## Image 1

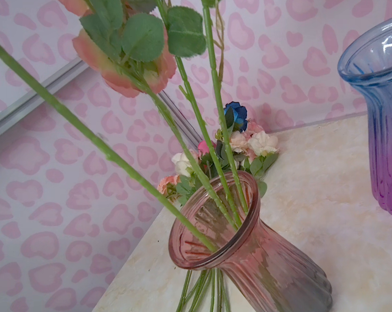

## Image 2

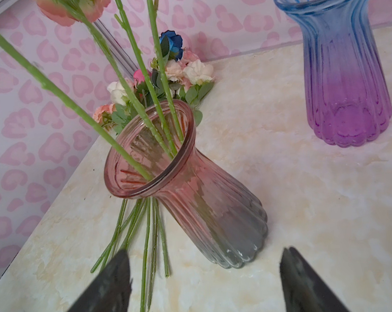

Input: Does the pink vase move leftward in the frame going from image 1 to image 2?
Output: Yes
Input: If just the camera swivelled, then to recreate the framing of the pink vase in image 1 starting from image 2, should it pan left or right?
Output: Left
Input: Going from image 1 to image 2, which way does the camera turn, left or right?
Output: Right
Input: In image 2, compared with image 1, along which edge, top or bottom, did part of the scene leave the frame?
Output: Top
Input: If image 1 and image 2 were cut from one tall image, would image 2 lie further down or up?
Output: Down
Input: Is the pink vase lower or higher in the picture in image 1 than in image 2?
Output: Lower
